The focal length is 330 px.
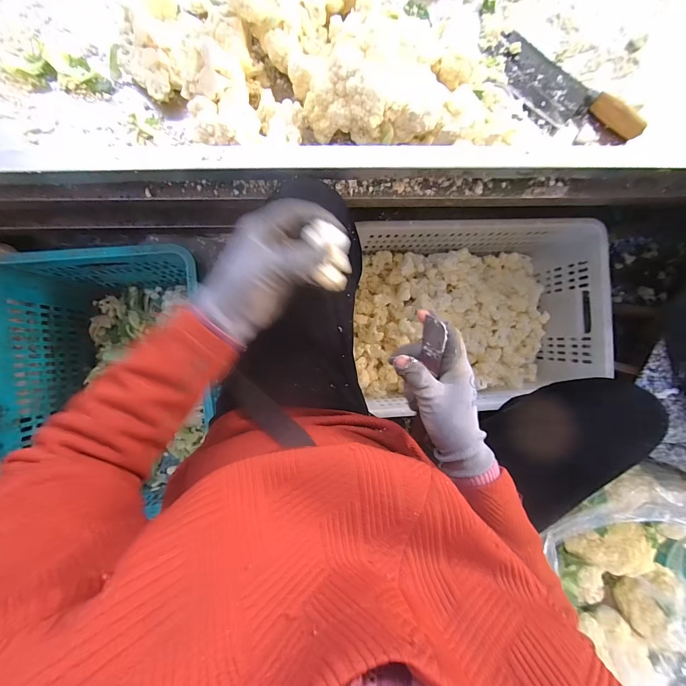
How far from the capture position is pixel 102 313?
2.660ft

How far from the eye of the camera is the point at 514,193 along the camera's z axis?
0.507 m

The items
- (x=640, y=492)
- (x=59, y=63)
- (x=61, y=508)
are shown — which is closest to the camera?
(x=61, y=508)

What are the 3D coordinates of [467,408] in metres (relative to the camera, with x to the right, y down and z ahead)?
(0.124, 0.065, 0.332)

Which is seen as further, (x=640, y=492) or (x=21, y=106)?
(x=640, y=492)

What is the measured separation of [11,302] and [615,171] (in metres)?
1.028

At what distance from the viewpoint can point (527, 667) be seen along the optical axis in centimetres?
16.9

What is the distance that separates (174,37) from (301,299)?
386 mm

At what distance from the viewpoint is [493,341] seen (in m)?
0.771

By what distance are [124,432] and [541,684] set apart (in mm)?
342

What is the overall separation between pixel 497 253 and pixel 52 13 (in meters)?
0.903

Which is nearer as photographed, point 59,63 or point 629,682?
point 59,63

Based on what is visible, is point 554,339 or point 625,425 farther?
point 554,339

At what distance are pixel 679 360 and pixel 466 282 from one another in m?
0.387

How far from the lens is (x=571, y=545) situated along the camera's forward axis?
73.7cm

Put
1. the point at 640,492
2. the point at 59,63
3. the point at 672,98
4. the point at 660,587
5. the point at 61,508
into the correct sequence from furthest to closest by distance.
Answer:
1. the point at 660,587
2. the point at 640,492
3. the point at 672,98
4. the point at 59,63
5. the point at 61,508

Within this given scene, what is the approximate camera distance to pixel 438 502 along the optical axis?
21.8 centimetres

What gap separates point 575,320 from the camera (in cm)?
72.4

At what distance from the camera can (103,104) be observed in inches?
18.40

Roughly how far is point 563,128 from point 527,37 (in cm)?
15.3

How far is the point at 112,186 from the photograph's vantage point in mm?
450

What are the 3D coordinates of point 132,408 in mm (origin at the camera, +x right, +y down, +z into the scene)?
(-194, 60, 307)

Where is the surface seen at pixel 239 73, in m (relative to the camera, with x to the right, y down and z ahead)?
(-0.132, -0.345, 0.427)
